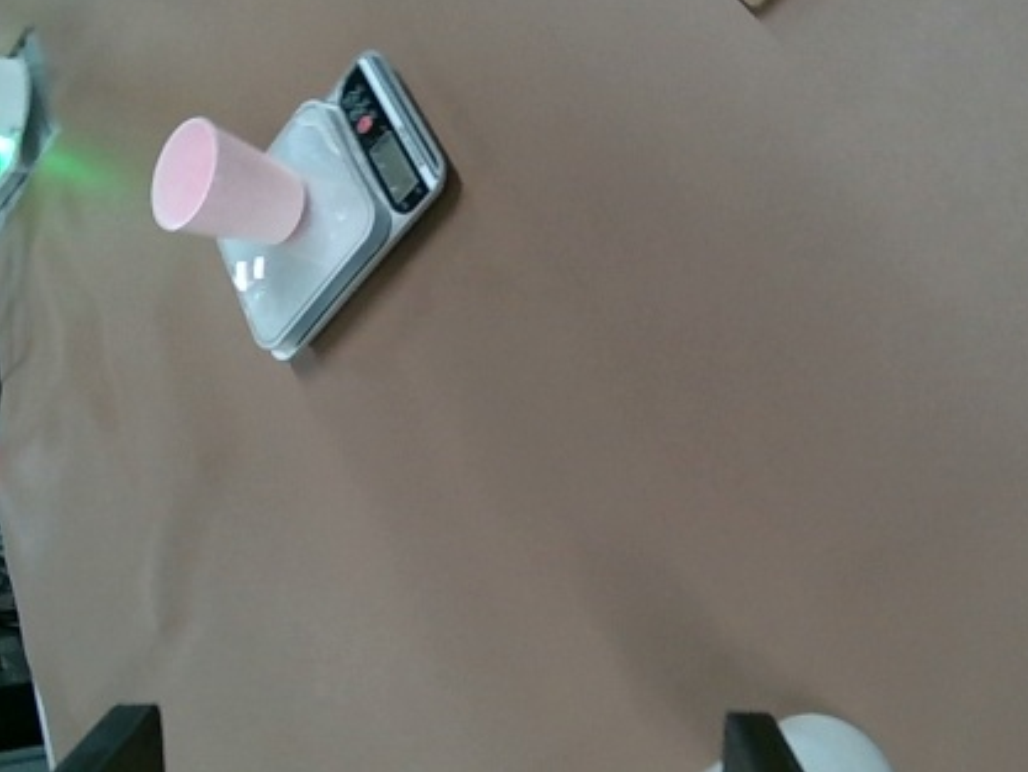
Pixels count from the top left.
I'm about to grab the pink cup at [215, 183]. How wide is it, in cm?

6.4

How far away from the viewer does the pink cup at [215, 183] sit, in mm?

615

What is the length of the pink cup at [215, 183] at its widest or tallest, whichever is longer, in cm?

10.2

